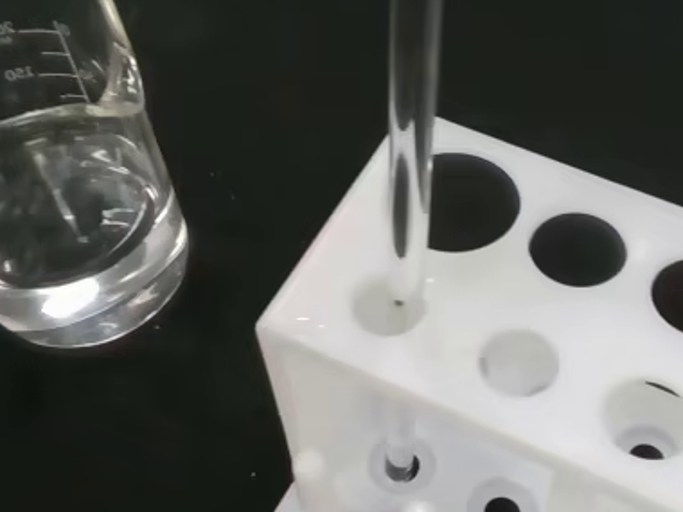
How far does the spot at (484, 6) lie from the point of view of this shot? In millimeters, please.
407 mm
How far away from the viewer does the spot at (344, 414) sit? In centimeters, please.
26.0 cm
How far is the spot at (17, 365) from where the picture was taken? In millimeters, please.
335 mm
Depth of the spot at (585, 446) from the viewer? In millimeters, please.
212 mm
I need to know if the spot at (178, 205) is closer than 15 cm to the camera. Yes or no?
no
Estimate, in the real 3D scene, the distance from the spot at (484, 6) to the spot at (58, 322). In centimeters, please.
19.4 cm
